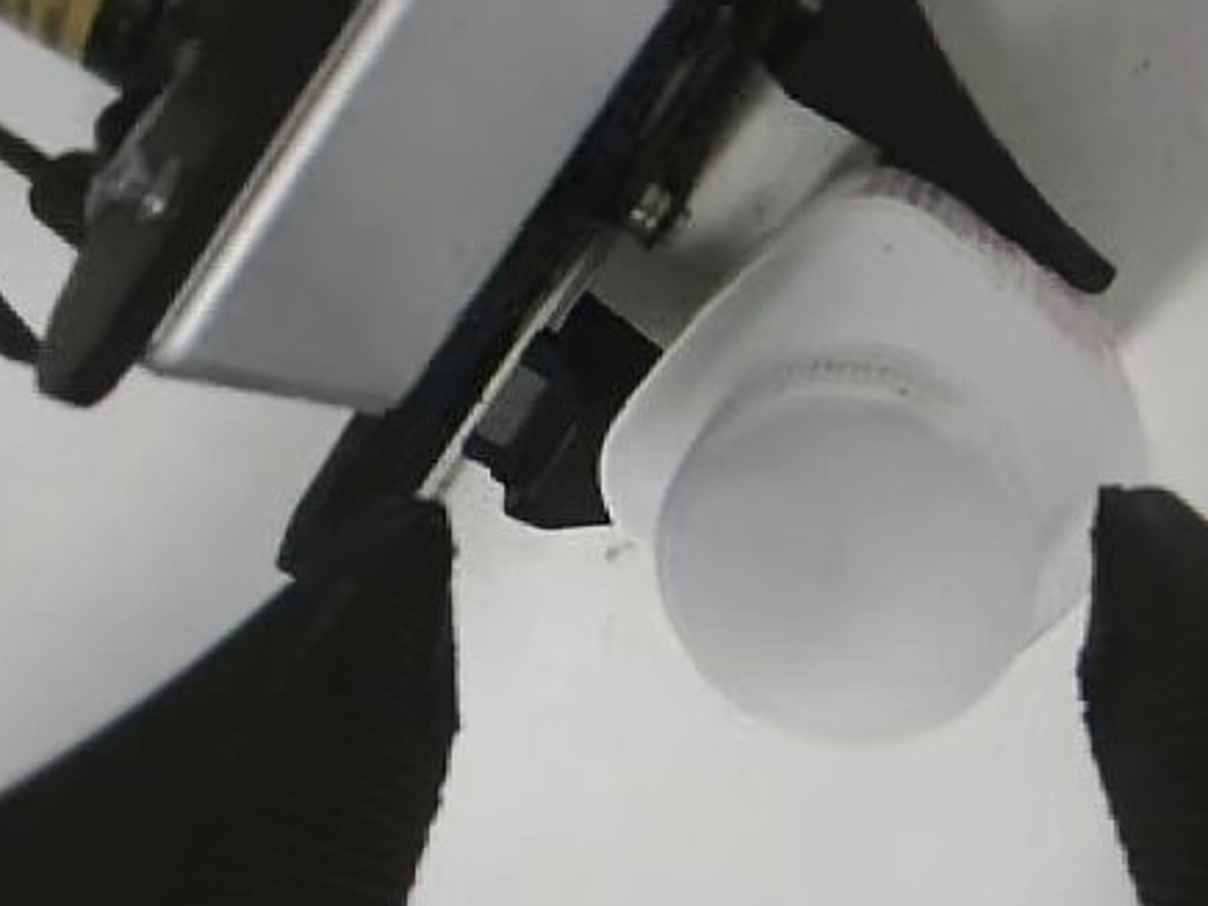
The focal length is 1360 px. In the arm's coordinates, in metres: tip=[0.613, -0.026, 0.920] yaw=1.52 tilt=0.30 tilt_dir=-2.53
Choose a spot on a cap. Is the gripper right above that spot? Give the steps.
Cap: at (854, 569)
Where the gripper would land: (800, 541)
Offset right in the image ≈ 0.006 m
Offset up in the image ≈ -0.003 m
Image right, in the arm's axes = (cos(yaw), sin(yaw)) = (cos(1.52), sin(1.52)) = (0.051, 0.999)
Image up, in the arm's axes = (-sin(yaw), cos(yaw)) = (-0.999, 0.051)
Move = offset right × image right + offset up × image up = 0.006 × (0.051, 0.999) + (-0.003) × (-0.999, 0.051) = (0.003, 0.006) m
Target = tip + move = (0.613, -0.026) + (0.003, 0.006) = (0.616, -0.020) m
Length of the move = √(0.003² + 0.006²) = 0.007 m
Lined up (within 0.02 m)? 0.007 < 0.02, so yes
